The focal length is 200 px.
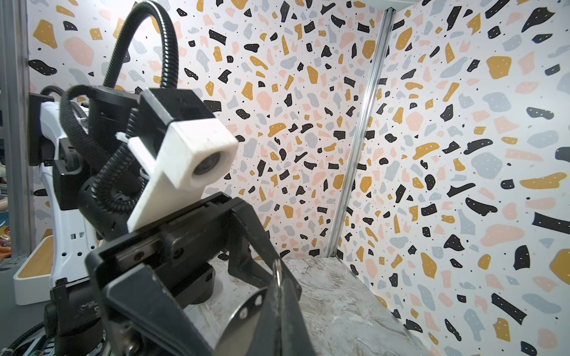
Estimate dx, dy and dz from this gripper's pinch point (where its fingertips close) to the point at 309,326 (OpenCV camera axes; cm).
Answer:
(7.7, 31.5, 42.4)

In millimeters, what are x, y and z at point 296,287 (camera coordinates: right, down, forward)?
(11, 73, 139)

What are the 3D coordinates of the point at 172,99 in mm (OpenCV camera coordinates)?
(-53, -35, 98)

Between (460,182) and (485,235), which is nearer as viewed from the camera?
(485,235)

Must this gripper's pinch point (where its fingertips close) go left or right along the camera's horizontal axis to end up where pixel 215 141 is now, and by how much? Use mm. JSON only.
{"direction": "left", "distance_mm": 31}

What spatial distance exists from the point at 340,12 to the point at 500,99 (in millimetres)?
563

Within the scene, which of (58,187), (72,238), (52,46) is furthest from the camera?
(52,46)

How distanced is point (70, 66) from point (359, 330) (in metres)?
1.000

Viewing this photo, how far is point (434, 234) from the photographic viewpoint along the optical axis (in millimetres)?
565

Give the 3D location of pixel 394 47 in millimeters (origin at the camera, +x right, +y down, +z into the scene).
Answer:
(431, -455, 755)

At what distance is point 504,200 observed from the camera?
0.447 metres

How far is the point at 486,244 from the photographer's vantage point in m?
0.466

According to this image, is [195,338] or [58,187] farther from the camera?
[58,187]

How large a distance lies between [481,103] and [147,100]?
718mm

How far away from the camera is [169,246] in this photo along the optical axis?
0.411 feet

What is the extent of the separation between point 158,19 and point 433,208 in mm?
710

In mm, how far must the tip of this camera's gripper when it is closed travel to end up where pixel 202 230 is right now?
75

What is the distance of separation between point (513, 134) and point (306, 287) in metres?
0.646

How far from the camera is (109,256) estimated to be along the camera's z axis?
111mm

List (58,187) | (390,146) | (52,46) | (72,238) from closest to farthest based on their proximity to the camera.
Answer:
(58,187), (72,238), (52,46), (390,146)

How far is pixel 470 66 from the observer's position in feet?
1.760

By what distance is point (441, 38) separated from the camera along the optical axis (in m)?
0.610

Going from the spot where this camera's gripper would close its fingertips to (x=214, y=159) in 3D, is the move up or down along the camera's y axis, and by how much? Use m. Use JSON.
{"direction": "up", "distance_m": 0.059}

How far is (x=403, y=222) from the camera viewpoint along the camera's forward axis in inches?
25.62

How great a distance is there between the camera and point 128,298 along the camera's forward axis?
0.096 metres

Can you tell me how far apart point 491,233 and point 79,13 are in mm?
1117

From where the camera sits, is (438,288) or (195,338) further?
(438,288)
